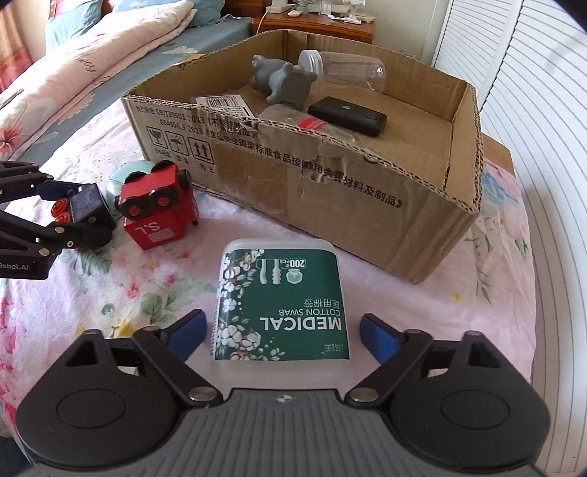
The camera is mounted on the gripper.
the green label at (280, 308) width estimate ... 57 mm
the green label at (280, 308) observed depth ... 116 mm
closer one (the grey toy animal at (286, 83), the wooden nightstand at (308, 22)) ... the grey toy animal
